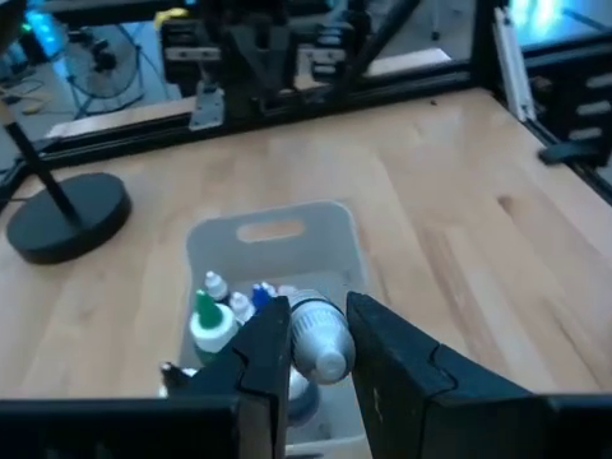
In this photo, of the spot at pixel (x=168, y=400) and the spot at pixel (x=472, y=133), the more distant one is the spot at pixel (x=472, y=133).
The spot at pixel (x=474, y=333) is at a depth of 0.34 m.
The spot at pixel (x=172, y=230) sits 0.49 m from the camera.
The distance from the camera to the spot at pixel (x=534, y=134) comes out to 0.53 m.
The camera depth at the spot at pixel (x=111, y=35) is 2.91 m.
Seen from the camera, the spot at pixel (x=534, y=290) lies at a depth of 0.36 m.
The distance from the spot at pixel (x=534, y=290) to the spot at pixel (x=172, y=230) is 0.38 m.
The real-world distance between the spot at pixel (x=472, y=133) and the spot at pixel (x=168, y=400) is approximately 0.58 m.
